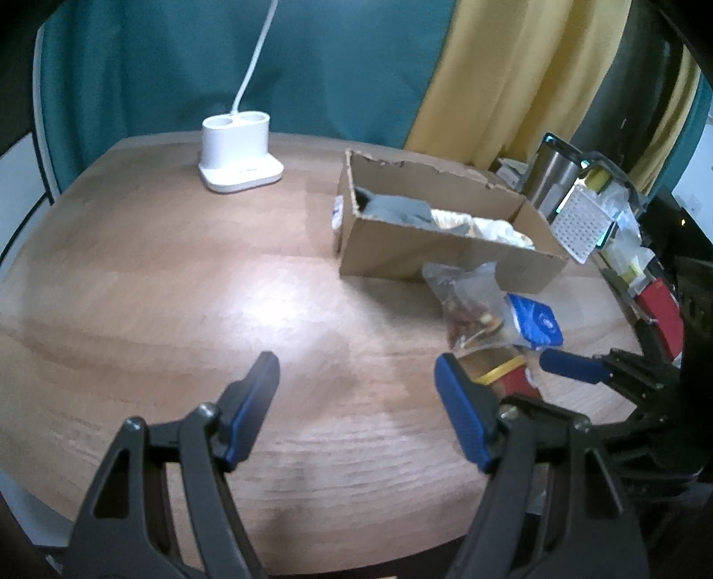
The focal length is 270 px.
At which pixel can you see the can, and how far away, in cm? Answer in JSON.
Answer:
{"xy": [508, 379], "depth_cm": 14.8}

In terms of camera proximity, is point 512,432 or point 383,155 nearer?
point 512,432

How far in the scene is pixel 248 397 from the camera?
80 millimetres

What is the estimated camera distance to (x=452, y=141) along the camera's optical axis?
0.49m

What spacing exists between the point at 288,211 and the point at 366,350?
0.568 feet

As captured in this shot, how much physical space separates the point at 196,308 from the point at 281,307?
67 millimetres

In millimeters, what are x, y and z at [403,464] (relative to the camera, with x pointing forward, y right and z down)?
(144, 31, 110)

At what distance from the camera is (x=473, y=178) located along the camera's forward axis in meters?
0.29

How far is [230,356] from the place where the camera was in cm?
16.6

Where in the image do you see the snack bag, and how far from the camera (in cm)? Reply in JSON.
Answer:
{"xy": [468, 303], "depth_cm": 20.4}

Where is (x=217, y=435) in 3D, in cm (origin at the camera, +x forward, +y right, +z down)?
(6.5, -4.1, 4.3)

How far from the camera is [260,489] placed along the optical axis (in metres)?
0.12

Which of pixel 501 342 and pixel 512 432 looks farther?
pixel 501 342

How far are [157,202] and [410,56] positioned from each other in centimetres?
45.5

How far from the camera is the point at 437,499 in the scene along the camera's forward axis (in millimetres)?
130

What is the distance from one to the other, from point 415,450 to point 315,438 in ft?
0.21

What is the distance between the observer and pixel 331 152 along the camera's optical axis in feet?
1.36

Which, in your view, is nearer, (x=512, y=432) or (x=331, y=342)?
(x=512, y=432)

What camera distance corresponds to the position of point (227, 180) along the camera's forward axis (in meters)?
0.28
